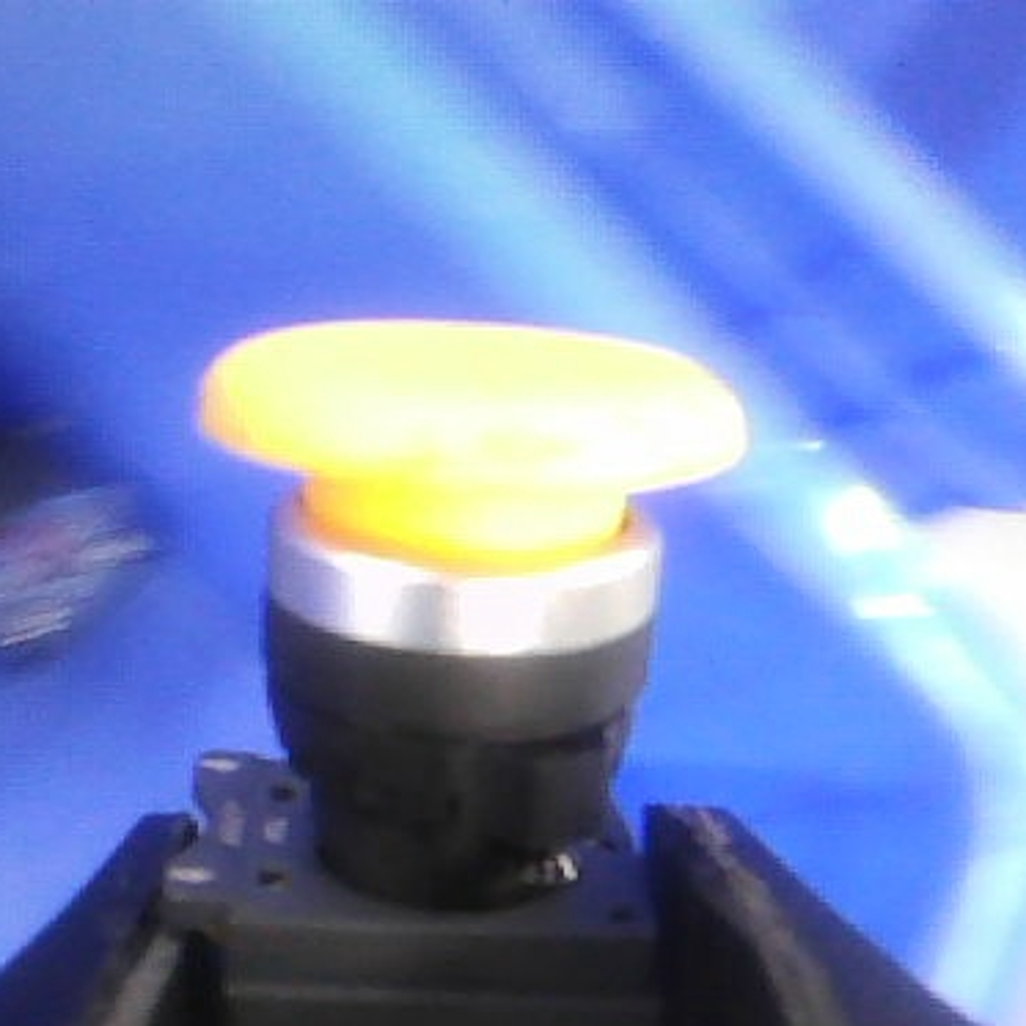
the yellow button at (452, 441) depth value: 8.6 centimetres
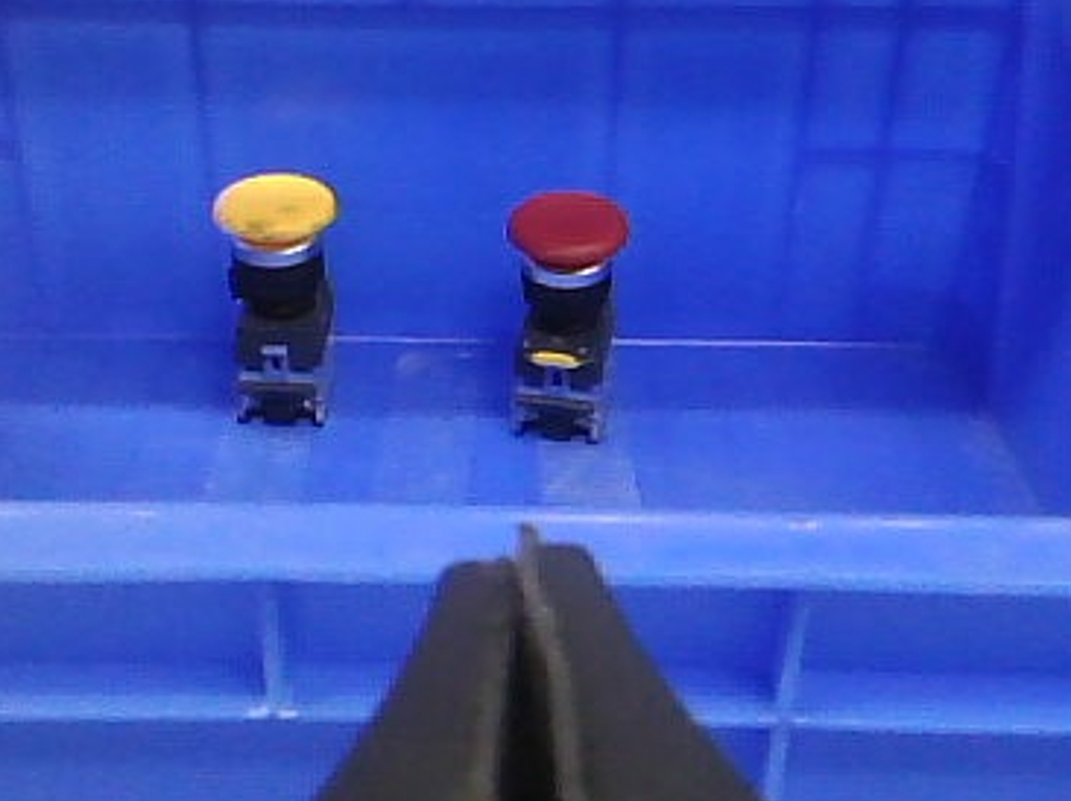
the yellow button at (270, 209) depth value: 45.1 centimetres
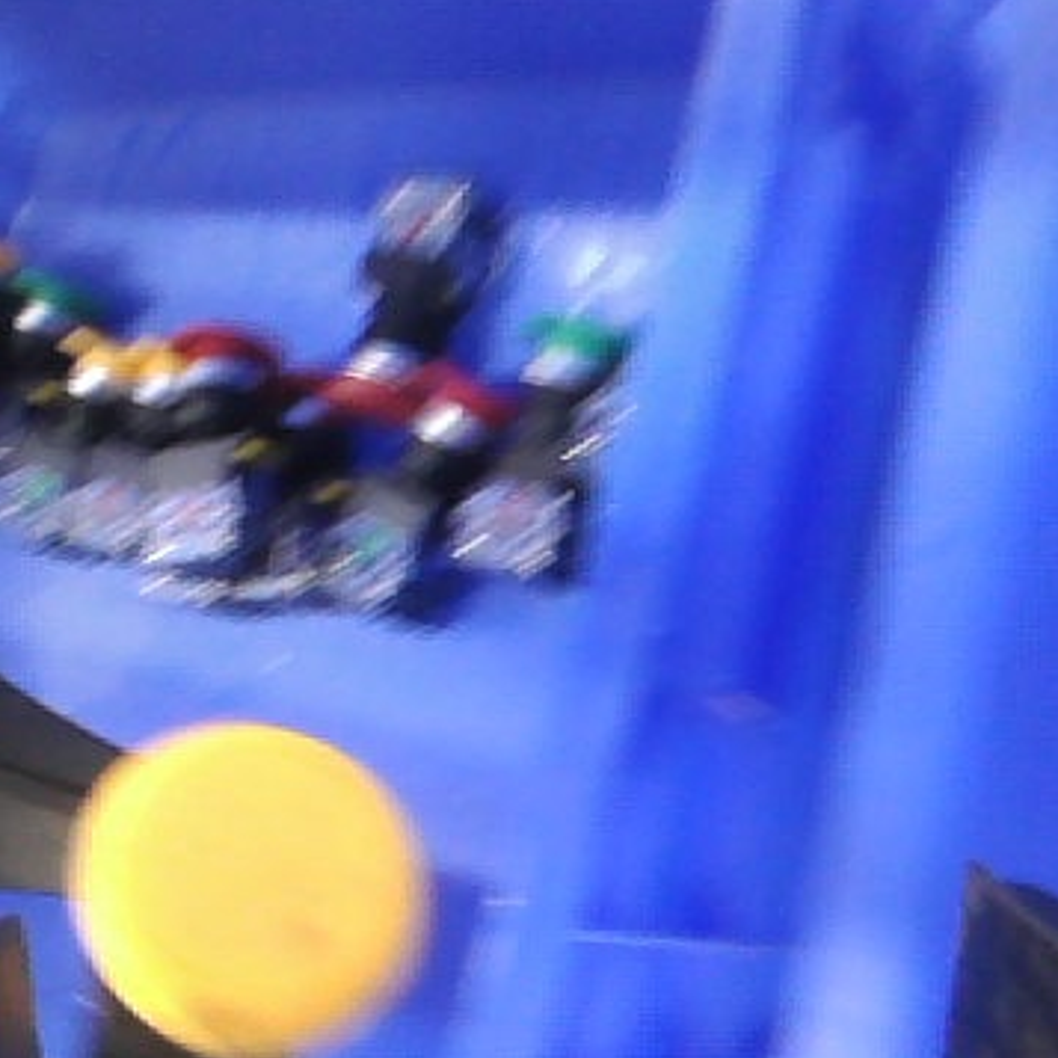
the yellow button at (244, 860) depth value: 16.6 centimetres
